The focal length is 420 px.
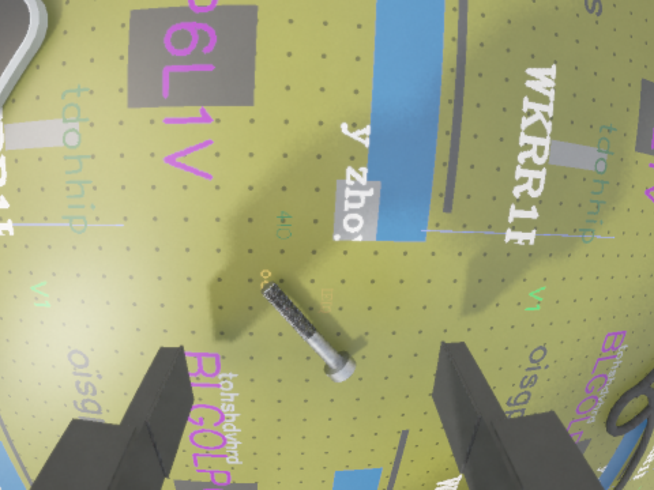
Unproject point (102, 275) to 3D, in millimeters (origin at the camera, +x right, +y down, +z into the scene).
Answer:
(-66, 9, 111)

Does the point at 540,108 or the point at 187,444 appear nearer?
the point at 540,108

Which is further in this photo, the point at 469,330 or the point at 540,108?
the point at 469,330

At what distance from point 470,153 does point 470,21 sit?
0.04 metres

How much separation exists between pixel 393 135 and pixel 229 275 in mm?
60

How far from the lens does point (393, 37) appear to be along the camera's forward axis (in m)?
0.10

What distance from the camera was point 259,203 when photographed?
0.11 meters

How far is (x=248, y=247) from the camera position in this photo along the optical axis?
114mm

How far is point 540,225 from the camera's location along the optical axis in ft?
0.40

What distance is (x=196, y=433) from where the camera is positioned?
134 millimetres

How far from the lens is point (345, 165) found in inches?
4.32

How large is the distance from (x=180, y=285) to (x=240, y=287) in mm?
18

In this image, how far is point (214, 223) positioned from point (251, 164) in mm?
19

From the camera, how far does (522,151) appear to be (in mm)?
114

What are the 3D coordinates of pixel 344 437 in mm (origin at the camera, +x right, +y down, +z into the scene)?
(7, 70, 141)

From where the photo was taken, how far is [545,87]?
0.11 meters
